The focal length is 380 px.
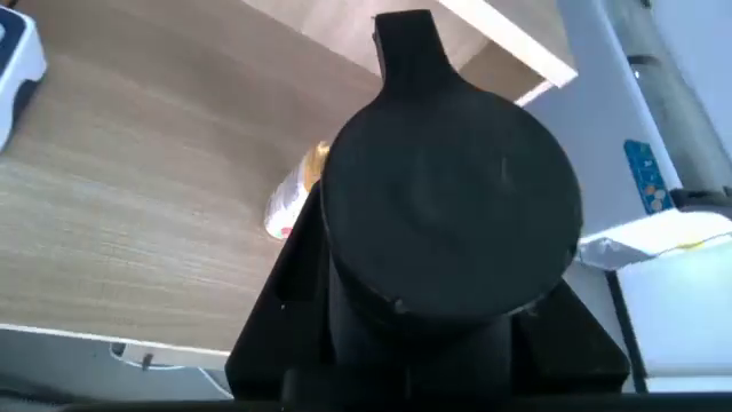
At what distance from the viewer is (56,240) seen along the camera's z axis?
12.44 inches

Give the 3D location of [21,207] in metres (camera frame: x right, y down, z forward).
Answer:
(-0.293, 0.001, 0.311)

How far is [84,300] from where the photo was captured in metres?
0.312

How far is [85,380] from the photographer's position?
82.7 centimetres

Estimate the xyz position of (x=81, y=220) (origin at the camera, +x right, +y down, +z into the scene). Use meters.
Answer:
(-0.257, 0.013, 0.332)

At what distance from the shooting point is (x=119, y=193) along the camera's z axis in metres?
0.356

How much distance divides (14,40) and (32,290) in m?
0.200

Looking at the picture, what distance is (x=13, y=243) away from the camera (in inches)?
11.82

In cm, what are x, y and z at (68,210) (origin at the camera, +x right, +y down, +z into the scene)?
(-26.7, 0.4, 32.8)

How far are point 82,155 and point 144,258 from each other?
11.7cm

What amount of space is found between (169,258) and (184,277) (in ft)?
0.078

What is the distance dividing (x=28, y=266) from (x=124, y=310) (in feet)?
0.265

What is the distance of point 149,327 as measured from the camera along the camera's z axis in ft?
1.087

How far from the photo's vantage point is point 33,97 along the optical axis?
34.7 cm

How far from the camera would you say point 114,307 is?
1.059 ft

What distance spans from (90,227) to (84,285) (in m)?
0.053

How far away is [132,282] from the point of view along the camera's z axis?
33.6 cm

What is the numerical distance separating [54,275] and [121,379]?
0.730m
